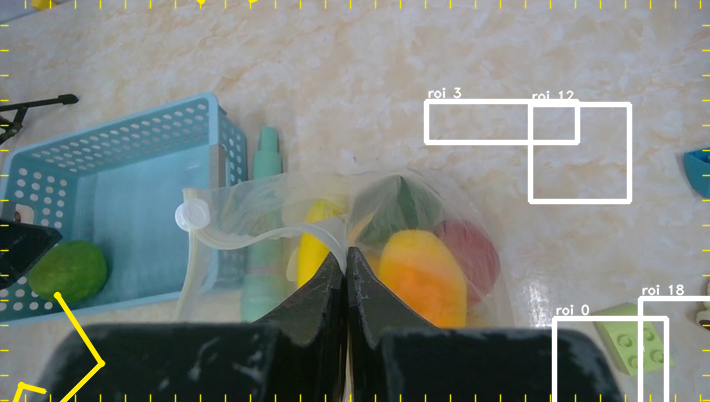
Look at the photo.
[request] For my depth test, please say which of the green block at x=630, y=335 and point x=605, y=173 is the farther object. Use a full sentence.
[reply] Of the green block at x=630, y=335 and point x=605, y=173, the one farther from the camera is point x=605, y=173.
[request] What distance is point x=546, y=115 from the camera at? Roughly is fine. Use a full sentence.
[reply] The z-distance from the camera to point x=546, y=115 is 14 inches.
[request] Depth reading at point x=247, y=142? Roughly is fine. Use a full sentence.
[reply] The distance between the lens and point x=247, y=142 is 18 inches.
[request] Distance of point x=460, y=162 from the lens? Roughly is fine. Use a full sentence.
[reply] Point x=460, y=162 has a depth from the camera of 15 inches.
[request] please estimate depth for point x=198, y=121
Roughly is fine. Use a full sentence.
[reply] Along the camera's viewing axis, point x=198, y=121 is 16 inches out.
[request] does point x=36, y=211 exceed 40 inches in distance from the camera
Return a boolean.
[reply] False
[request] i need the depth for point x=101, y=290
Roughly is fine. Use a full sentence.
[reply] The distance from the camera to point x=101, y=290 is 18 inches.
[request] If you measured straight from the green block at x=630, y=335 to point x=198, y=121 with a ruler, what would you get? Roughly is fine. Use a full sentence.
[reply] Between the green block at x=630, y=335 and point x=198, y=121, the distance is 18 inches.
